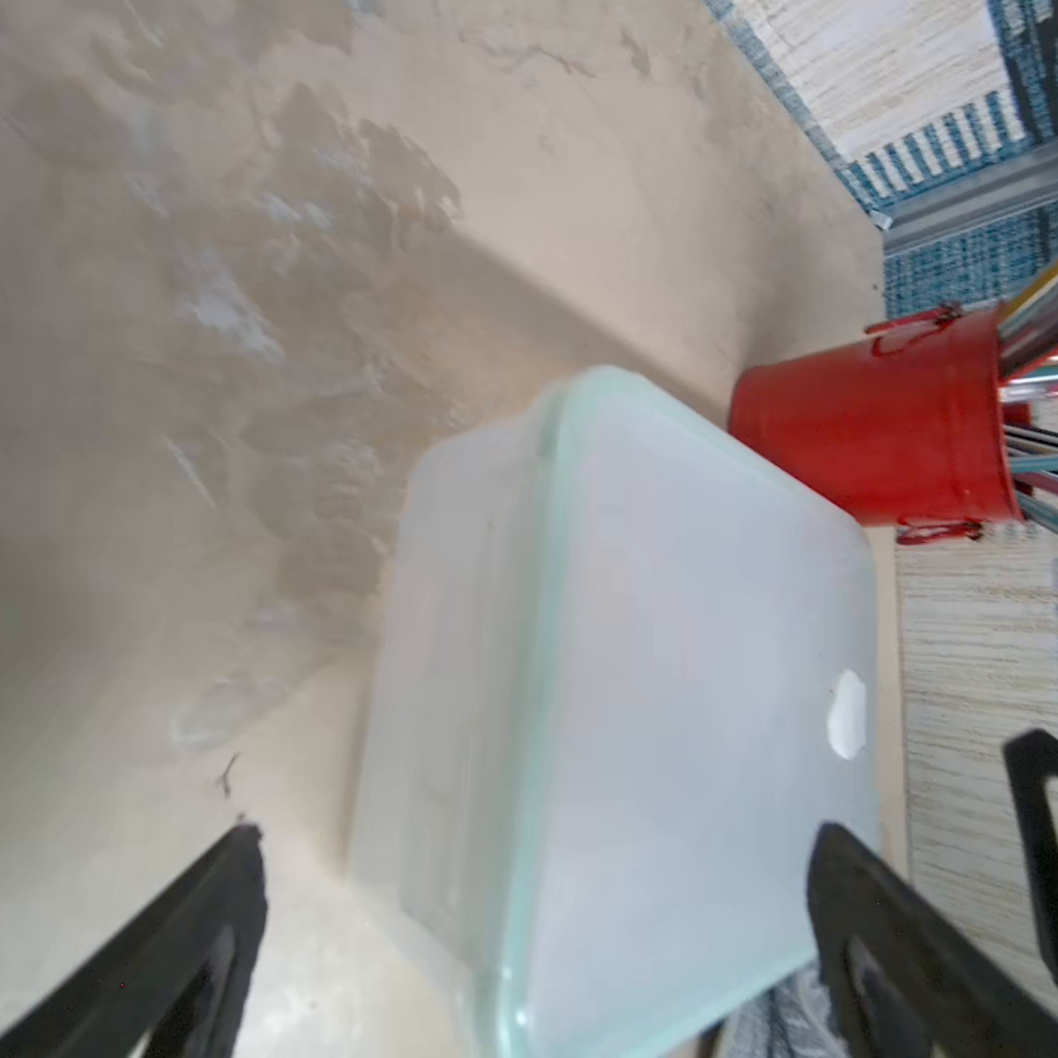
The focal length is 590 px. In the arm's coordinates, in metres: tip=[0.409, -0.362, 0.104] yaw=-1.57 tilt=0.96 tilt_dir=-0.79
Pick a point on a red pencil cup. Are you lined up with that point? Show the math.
Red pencil cup: pixel (877, 416)
Spot straight below the gripper: (314, 758)
Offset right in the picture ≈ 0.225 m
Offset up in the picture ≈ 0.117 m
Picture right, in the arm's axes = (cos(yaw), sin(yaw)) = (cos(-1.57), sin(-1.57)) = (0.001, -1.000)
Picture up, in the arm's axes = (-sin(yaw), cos(yaw)) = (1.000, 0.001)
Move = offset right × picture right + offset up × picture up = 0.225 × (0.001, -1.000) + 0.117 × (1.000, 0.001) = (0.117, -0.225) m
New position = tip + move = (0.409, -0.362) + (0.117, -0.225) = (0.526, -0.587) m
Distance to move = √(0.117² + (-0.225)²) = 0.254 m
Lined up (within 0.02 m)? 0.254 ≥ 0.02, so no
